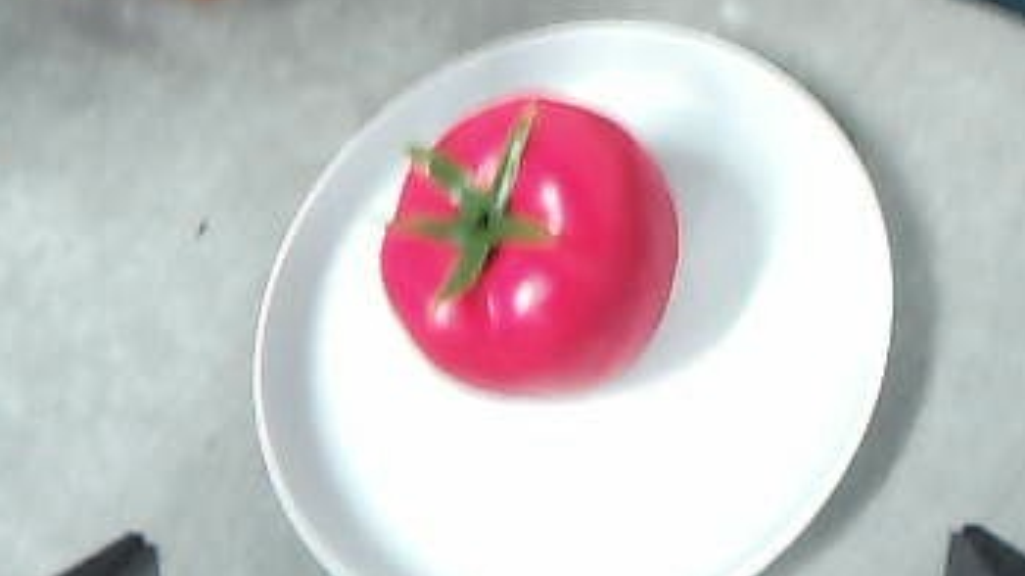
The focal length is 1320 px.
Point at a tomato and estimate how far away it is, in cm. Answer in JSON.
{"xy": [533, 236], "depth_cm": 33.0}
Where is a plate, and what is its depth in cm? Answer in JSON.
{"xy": [512, 524], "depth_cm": 36.4}
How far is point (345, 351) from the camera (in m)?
0.402
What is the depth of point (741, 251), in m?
0.377
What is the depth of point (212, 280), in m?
0.434
